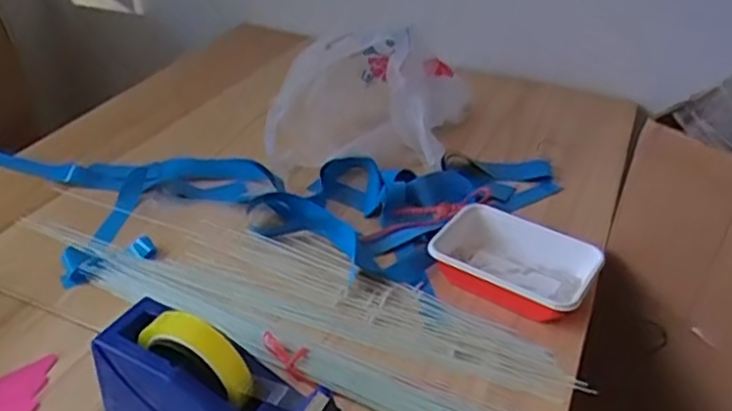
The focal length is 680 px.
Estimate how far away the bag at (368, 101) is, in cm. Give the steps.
Endpoints: (272, 102), (470, 101)
True span ≈ 27.5 cm
Apparent span = √((470 - 272)² + (102 - 101)²) = 198 px
Distance = focal length · true span / apparent span = 680 · 27.5 / 198 = 94.4 cm
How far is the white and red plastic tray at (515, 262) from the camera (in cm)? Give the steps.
Endpoints: (438, 232), (588, 291)
True span ≈ 17.3 cm
Apparent span = √((588 - 438)² + (291 - 232)²) = 161 px
Distance = focal length · true span / apparent span = 680 · 17.3 / 161 = 73.1 cm
